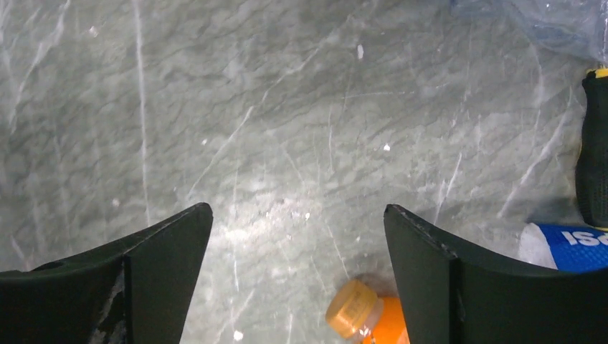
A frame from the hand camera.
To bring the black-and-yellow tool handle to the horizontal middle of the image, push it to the left.
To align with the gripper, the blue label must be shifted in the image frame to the left.
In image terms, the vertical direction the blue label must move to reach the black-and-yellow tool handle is up.
